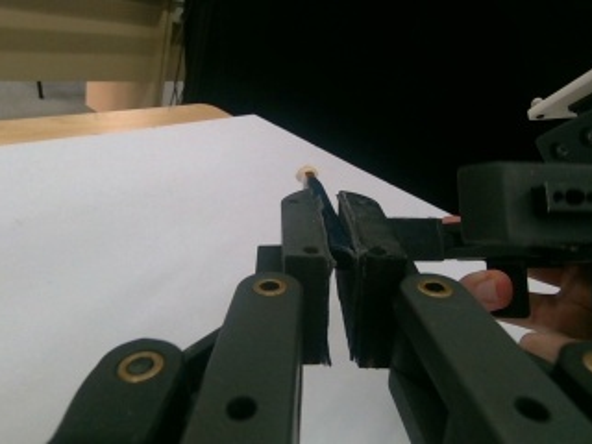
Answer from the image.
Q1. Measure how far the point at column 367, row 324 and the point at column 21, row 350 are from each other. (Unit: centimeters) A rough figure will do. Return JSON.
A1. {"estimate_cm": 20}

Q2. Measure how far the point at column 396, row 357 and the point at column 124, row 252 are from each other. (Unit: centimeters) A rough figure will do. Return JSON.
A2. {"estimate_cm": 25}

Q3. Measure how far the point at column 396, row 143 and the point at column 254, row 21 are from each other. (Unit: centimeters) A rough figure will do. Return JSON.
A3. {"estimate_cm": 64}

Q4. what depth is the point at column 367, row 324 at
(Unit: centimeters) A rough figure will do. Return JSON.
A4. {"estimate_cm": 9}

